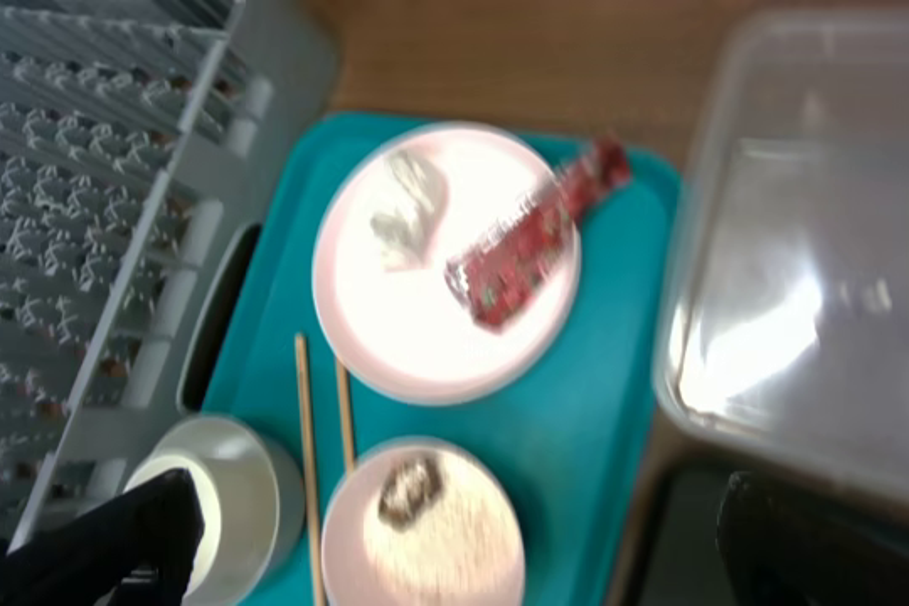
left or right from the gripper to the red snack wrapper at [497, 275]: right
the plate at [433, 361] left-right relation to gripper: left
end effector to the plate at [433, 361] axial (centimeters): 24
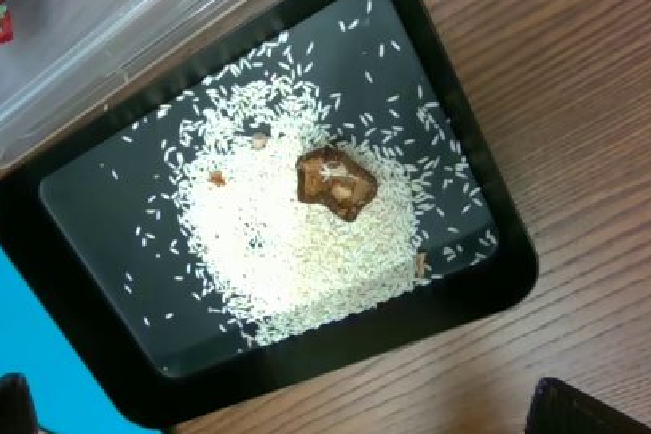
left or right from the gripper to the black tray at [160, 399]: left
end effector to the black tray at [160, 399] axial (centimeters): 20
